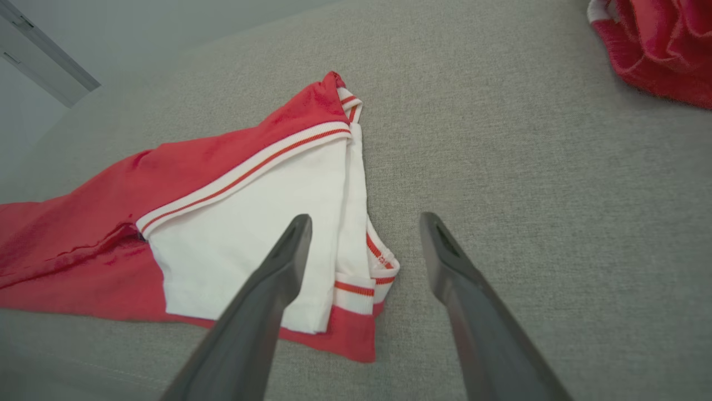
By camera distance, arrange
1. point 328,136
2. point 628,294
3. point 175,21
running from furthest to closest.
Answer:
point 175,21 → point 328,136 → point 628,294

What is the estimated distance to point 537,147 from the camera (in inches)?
6.45

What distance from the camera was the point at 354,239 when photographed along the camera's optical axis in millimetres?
151

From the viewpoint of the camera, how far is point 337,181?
0.174m

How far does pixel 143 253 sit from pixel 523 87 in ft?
0.979

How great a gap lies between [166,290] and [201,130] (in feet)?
0.555

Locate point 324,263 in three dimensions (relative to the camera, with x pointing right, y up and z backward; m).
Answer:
(-0.017, -0.035, -0.147)

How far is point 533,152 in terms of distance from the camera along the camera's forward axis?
0.534 feet

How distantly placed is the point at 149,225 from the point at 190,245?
35mm

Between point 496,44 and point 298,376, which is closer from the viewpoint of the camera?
point 298,376

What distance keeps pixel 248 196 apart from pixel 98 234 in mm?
142

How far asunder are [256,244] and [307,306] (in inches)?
2.10

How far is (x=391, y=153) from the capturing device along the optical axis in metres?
0.190

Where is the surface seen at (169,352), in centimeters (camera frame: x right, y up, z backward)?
(-13.0, -10.8, -18.5)

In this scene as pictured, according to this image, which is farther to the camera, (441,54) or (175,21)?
(175,21)

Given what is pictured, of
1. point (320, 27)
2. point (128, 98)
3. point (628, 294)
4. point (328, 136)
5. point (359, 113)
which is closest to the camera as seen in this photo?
point (628, 294)

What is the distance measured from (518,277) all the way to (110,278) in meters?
0.269

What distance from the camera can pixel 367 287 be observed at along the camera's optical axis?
0.438ft

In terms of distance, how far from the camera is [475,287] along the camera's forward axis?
0.237 ft

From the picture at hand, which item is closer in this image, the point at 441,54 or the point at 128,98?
the point at 441,54

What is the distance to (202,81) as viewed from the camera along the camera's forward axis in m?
0.335

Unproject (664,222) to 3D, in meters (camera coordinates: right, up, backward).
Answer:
(0.151, -0.012, -0.128)

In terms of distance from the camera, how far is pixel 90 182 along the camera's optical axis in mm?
235
